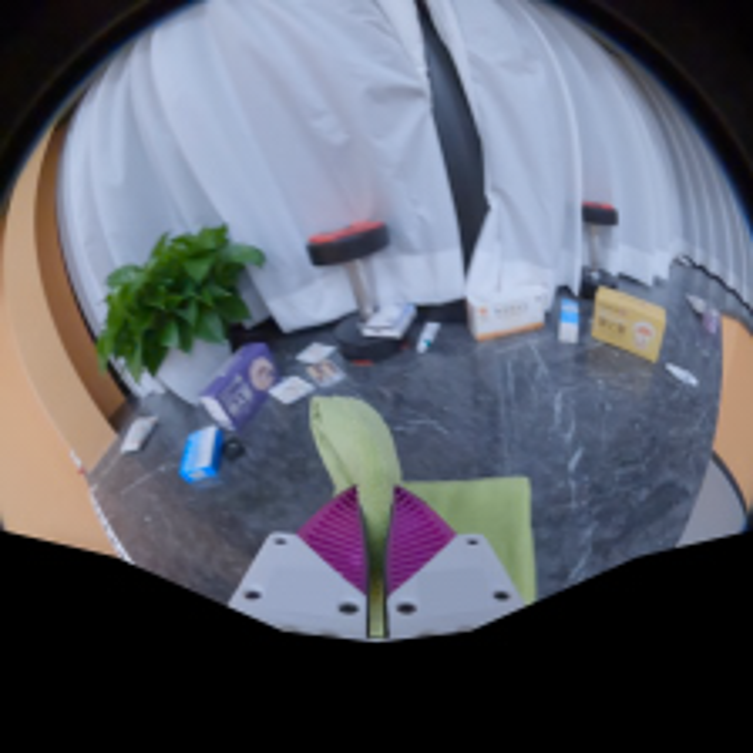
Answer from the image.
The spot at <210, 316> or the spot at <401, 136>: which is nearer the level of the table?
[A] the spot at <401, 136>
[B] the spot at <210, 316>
[B]
